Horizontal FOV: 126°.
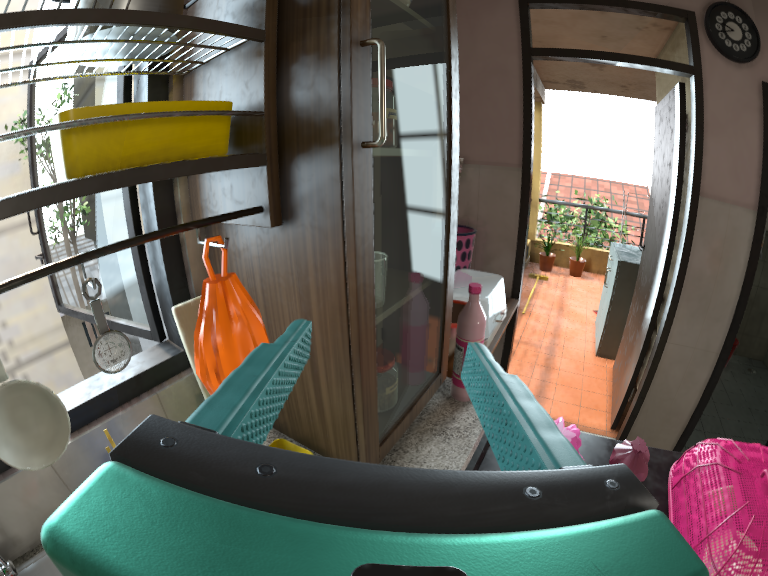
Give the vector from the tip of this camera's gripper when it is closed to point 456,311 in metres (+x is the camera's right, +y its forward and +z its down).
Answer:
(0.251, 0.994, 0.045)

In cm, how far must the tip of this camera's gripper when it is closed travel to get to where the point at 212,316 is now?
30.3

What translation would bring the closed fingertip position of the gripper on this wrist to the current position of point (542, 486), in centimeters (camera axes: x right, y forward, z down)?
(3.4, -13.9, 0.9)

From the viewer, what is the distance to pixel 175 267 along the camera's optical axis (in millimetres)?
666

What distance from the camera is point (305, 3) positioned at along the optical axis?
0.389 m

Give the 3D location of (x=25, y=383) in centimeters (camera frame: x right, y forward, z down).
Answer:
(-37.2, 21.4, 9.9)

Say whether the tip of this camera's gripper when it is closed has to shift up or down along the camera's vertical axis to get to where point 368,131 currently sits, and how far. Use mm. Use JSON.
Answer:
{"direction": "up", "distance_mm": 258}

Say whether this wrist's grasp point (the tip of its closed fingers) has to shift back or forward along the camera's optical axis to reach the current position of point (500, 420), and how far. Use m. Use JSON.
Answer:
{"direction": "back", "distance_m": 0.074}

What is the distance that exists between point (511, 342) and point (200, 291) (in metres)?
1.583

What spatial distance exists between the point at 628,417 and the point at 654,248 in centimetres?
98.8

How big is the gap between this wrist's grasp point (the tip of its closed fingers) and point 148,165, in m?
0.360

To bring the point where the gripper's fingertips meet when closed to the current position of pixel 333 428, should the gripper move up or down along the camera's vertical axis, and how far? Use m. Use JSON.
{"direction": "down", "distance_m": 0.246}

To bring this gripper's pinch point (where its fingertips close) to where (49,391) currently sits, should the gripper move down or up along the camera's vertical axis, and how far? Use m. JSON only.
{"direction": "down", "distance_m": 0.071}

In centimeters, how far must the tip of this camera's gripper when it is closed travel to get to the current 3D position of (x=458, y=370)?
71.8

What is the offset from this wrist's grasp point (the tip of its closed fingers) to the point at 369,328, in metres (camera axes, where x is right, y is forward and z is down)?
(-0.026, 0.357, 0.028)

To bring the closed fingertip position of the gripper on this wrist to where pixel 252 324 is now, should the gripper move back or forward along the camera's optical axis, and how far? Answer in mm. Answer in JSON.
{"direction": "forward", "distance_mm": 247}

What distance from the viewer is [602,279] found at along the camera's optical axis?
4301 millimetres

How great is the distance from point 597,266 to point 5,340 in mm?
9177

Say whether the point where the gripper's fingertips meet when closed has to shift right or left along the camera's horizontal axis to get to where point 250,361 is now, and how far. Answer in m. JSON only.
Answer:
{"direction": "left", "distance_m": 0.058}

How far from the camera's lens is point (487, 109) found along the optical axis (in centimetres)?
148.5
